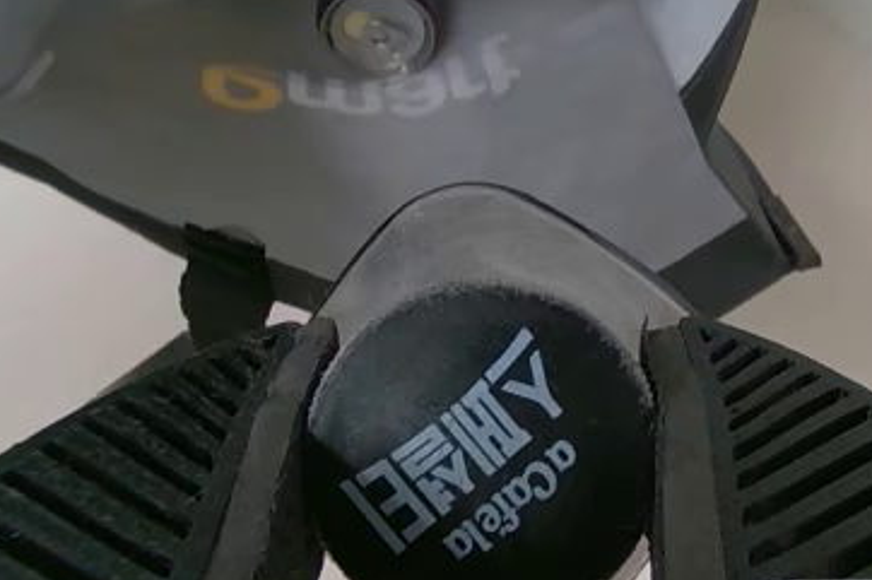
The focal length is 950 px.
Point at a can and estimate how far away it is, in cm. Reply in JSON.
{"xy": [374, 3], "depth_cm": 44.1}
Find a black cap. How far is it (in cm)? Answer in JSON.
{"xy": [480, 448], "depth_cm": 9.8}
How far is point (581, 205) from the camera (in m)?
0.377
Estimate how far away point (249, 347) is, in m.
0.109
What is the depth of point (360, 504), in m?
0.099
